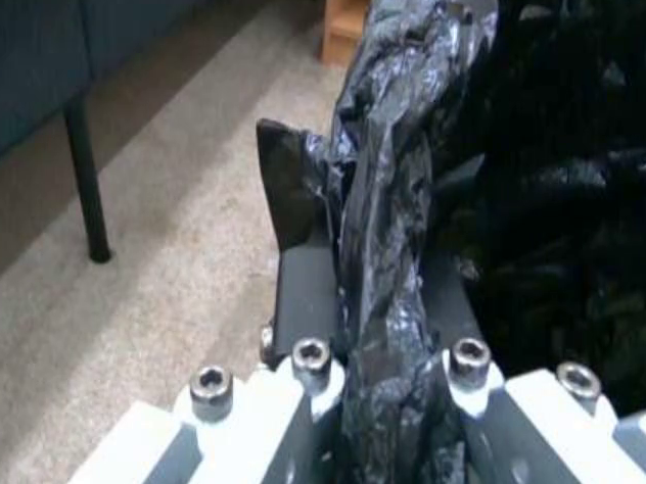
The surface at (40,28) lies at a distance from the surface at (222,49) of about 662 millimetres.
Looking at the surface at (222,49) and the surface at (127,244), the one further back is the surface at (222,49).
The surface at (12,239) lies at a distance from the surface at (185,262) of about 220 millimetres.
